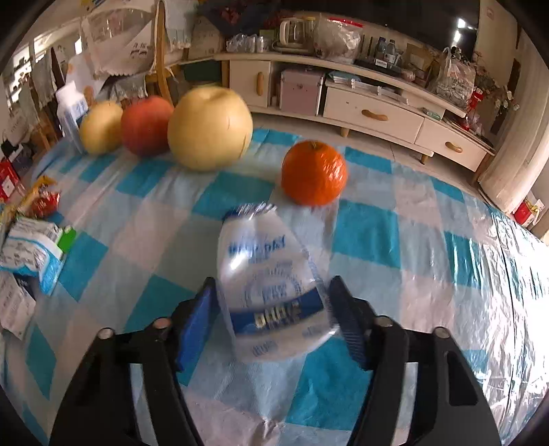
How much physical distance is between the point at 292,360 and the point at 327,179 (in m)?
0.117

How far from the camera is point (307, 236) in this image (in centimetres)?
14.8

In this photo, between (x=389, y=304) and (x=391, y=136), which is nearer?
(x=389, y=304)

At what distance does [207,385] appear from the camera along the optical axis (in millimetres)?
87

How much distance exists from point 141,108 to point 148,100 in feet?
0.042

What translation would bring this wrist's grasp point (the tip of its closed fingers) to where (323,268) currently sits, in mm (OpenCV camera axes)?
(29, -10, 4)

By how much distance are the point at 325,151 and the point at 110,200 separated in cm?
20.7

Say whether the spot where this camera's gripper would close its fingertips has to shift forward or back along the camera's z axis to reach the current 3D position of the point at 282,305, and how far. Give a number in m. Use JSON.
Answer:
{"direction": "back", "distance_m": 0.032}

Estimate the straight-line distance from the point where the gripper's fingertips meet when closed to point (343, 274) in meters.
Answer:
0.043

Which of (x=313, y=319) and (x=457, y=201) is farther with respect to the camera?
(x=457, y=201)

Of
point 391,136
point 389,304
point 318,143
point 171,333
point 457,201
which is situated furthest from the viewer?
point 391,136

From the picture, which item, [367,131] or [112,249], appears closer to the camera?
[112,249]

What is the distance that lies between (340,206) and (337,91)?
102.8cm

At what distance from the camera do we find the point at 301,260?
0.365 feet

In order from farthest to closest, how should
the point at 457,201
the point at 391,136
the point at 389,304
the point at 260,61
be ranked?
1. the point at 391,136
2. the point at 260,61
3. the point at 457,201
4. the point at 389,304

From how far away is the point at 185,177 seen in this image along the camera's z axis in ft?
0.603

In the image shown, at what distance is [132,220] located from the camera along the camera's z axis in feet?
0.496

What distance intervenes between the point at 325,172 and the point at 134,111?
211 millimetres

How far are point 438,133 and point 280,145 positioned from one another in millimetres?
1189

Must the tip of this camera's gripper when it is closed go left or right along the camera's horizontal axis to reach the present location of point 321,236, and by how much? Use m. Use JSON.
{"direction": "right", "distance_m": 0.031}

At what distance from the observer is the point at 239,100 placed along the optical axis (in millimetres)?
155

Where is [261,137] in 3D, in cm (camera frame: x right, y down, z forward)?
(-1.7, -10.4, 22.7)

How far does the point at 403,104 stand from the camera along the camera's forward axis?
83.3 cm

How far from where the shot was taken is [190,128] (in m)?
0.146

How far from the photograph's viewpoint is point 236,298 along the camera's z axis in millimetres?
99

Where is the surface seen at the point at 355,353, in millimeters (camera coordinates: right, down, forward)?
(33, 52, 71)

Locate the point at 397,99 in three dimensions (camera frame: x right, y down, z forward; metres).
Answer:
(0.648, -0.686, 0.841)
